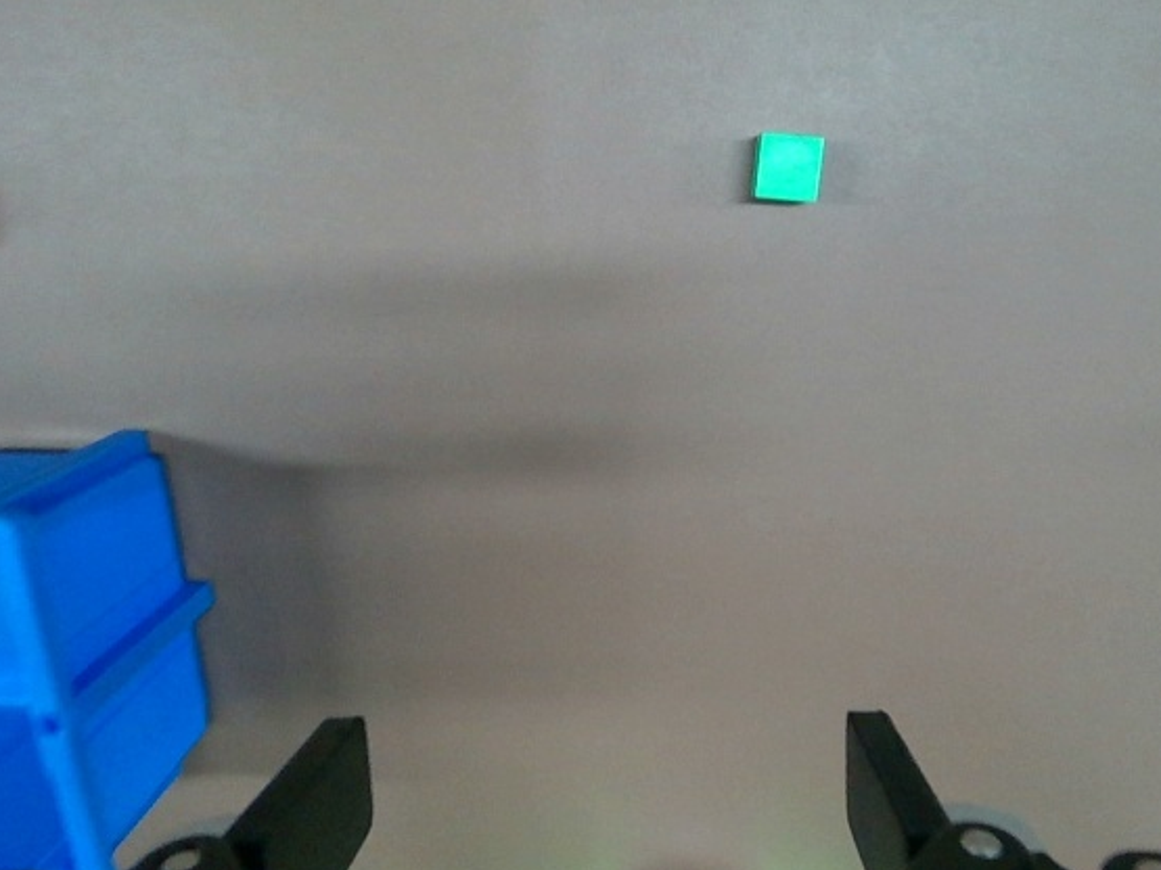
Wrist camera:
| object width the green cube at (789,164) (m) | 0.037 |
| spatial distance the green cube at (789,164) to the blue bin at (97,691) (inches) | 20.2 |
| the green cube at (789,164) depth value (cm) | 45.9 |
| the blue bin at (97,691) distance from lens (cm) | 47.9 |
